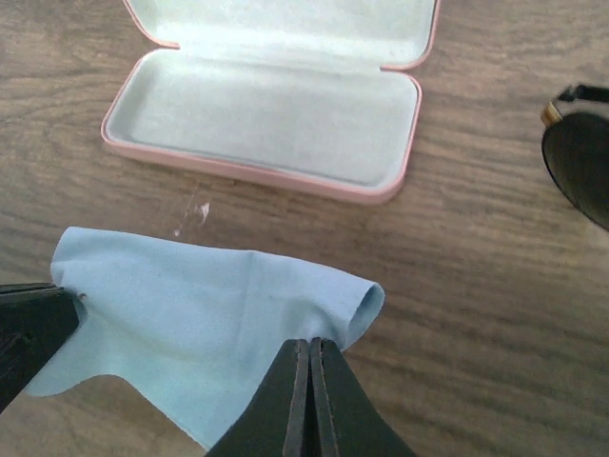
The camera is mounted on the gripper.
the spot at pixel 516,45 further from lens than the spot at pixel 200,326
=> Yep
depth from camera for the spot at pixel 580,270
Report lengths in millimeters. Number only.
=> 151
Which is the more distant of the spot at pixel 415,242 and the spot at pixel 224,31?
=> spot at pixel 224,31
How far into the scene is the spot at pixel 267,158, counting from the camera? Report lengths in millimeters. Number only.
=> 192
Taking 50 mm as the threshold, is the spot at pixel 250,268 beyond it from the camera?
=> Yep
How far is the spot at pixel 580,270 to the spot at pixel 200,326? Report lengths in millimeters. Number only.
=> 152
